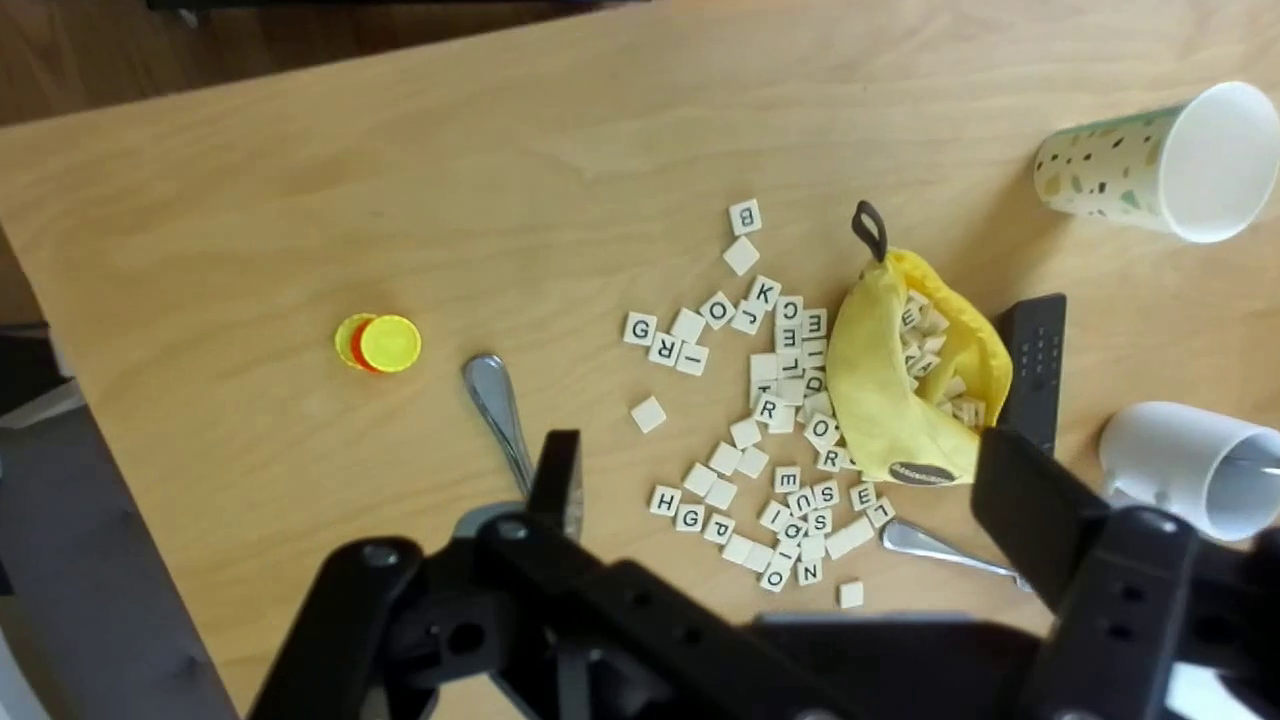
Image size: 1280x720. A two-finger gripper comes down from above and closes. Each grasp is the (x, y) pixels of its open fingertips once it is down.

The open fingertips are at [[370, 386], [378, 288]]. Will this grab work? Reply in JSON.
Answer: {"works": true}

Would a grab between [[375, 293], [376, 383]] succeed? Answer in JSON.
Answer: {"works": true}

